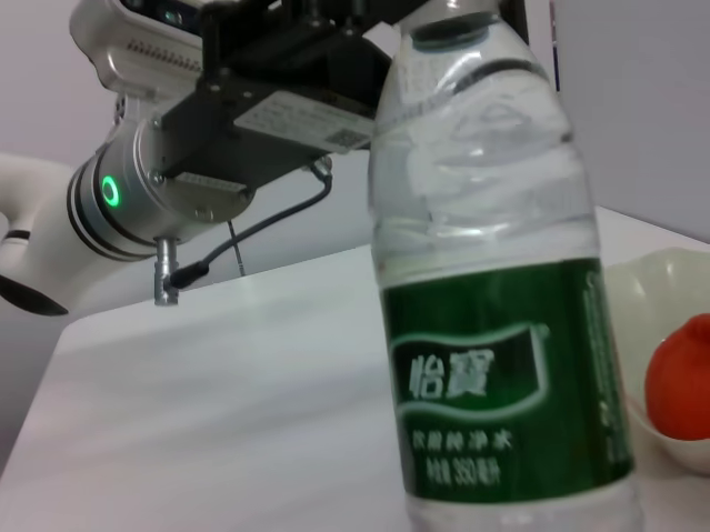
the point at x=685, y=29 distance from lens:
0.592 m.
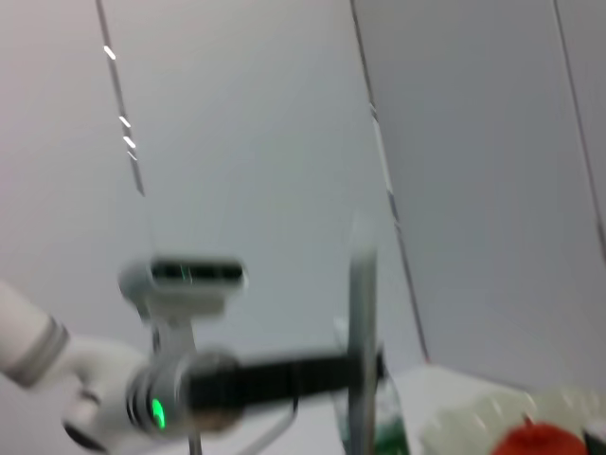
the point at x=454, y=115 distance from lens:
0.805 m.
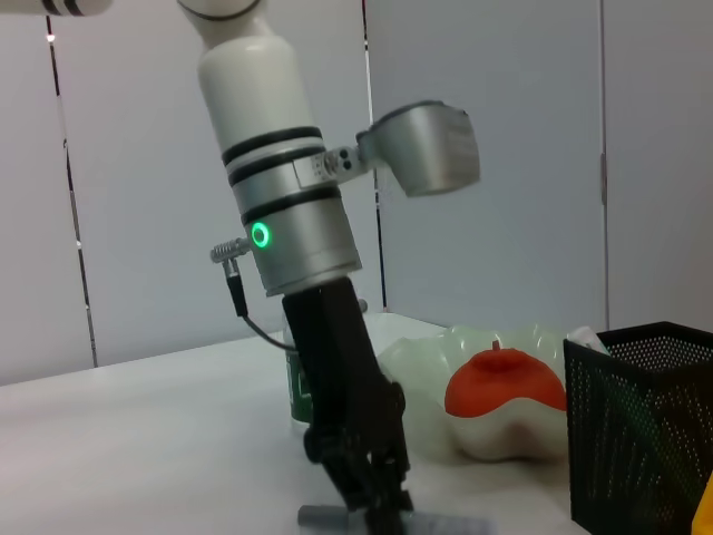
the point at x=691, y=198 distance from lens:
0.571 m.
